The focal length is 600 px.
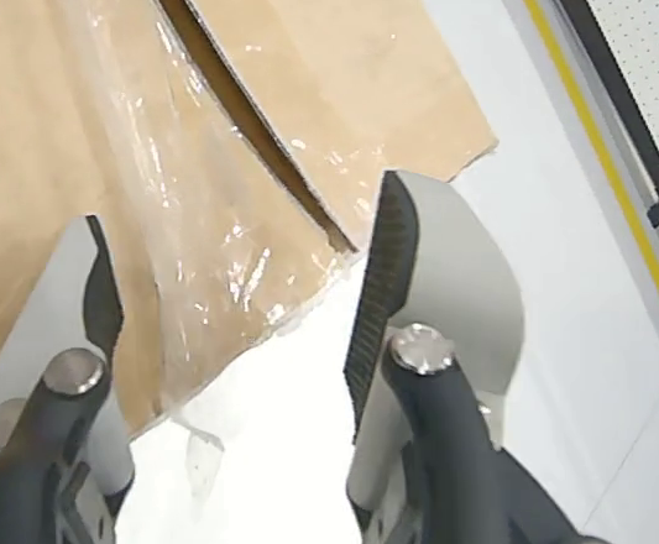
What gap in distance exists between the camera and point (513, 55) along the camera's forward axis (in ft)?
6.064

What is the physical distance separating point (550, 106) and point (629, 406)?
2.915 feet

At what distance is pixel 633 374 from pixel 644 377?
0.058 metres

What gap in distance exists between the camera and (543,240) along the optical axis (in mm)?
1668

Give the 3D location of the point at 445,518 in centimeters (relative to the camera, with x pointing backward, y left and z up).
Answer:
(-6.7, -1.1, -2.6)

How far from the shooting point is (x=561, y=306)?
164.8cm

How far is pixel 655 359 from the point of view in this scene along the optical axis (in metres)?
1.901

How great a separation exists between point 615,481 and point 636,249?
758 mm

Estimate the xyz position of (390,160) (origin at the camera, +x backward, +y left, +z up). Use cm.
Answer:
(-20.3, -1.9, 3.5)

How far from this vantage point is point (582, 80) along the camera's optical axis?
2.106 meters

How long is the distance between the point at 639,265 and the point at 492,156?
28.69 inches

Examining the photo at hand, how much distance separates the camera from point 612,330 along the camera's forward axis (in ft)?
5.859

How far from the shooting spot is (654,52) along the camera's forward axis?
2.004 metres

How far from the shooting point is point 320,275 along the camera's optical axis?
18.4 cm

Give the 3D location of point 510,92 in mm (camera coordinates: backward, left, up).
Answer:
(-1768, -522, 505)

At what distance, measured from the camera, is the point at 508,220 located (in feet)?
5.212

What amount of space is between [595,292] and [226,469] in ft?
5.404
